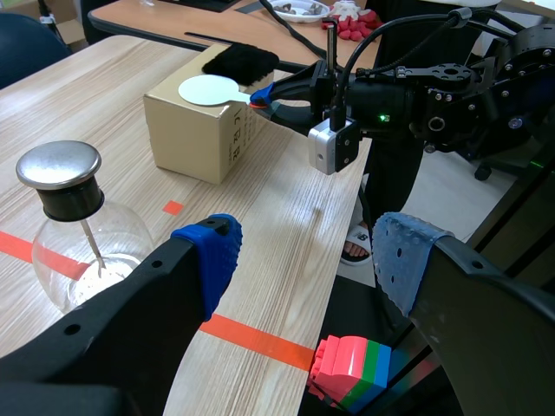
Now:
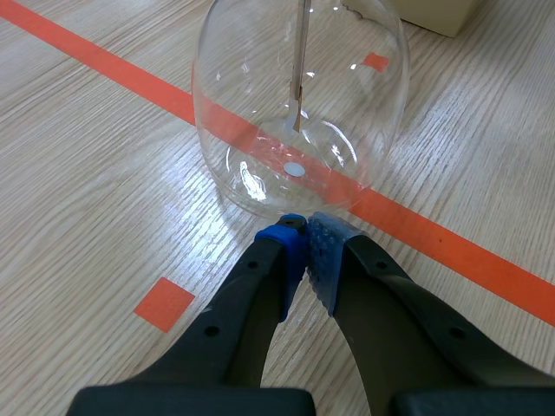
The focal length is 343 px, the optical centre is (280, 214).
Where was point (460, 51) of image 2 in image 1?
[222, 193]
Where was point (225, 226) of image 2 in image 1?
hidden
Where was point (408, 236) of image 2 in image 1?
hidden
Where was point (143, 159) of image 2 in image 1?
[13, 298]
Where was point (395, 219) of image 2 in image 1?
hidden
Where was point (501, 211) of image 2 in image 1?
[230, 290]
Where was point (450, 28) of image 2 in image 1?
[215, 180]
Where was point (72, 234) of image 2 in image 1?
out of view
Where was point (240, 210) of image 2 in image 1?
hidden
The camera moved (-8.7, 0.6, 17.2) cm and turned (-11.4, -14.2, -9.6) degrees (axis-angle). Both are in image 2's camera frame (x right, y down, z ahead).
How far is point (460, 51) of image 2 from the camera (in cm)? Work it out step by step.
Same point in image 1: (222, 193)
Lens distortion: small
With the camera's turn undone = (222, 193) rotated by (11.4, 14.2, 9.6) degrees = (317, 121)
Shift in x = 317 - 460 = -143 px
Pixels from centre = 317 - 280 = 37 px
Depth = (focal length * move right - pixels from centre * move ahead) / shift = (343 * (-8.7) - 37 * 17.2) / (-143) = (-2984.1 - 636.4) / (-143) = -3620.5 / (-143) = 25.3 cm
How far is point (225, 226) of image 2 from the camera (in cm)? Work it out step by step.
Same point in image 1: hidden, so can't triangulate
Depth by eye ≈ 17.5 cm
